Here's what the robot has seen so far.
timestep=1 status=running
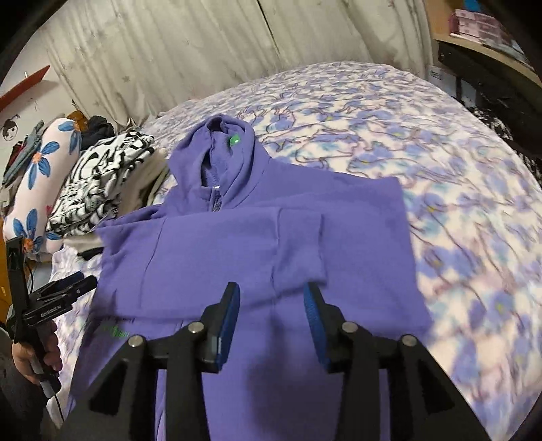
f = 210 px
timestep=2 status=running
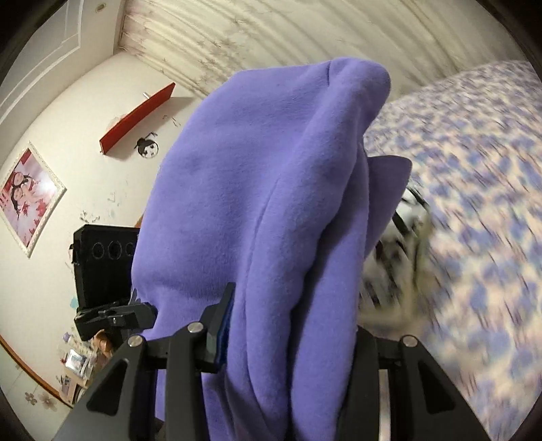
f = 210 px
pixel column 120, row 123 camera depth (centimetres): 92.7
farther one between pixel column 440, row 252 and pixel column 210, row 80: pixel column 210, row 80
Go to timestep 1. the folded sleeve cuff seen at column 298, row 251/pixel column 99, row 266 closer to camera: folded sleeve cuff seen at column 298, row 251
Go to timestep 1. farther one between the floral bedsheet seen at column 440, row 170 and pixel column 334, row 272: floral bedsheet seen at column 440, row 170
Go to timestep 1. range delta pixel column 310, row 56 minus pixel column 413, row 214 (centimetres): 60.8
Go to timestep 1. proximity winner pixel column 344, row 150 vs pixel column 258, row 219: pixel column 258, row 219
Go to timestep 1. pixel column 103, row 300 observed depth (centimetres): 24.6
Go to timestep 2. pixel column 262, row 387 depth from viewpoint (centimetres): 6.3
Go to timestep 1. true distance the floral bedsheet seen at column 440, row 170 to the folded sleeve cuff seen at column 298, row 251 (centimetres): 27.3
